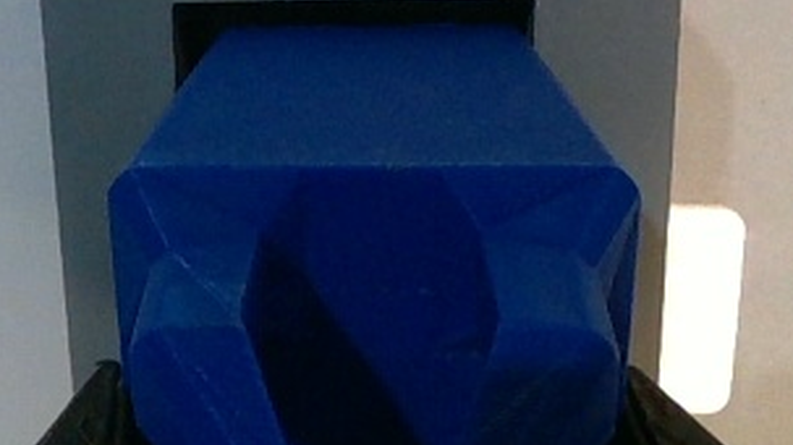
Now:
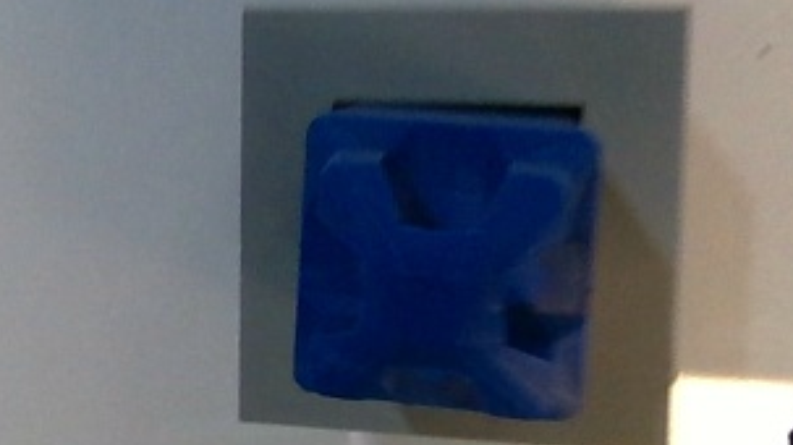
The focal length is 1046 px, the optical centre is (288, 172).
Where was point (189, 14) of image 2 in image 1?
out of view
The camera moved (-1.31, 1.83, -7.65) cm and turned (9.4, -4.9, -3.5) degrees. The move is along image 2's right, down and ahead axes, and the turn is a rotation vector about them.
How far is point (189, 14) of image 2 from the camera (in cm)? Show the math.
Same point in image 1: out of view, so can't triangulate
Estimated depth ≈ 31.1 cm
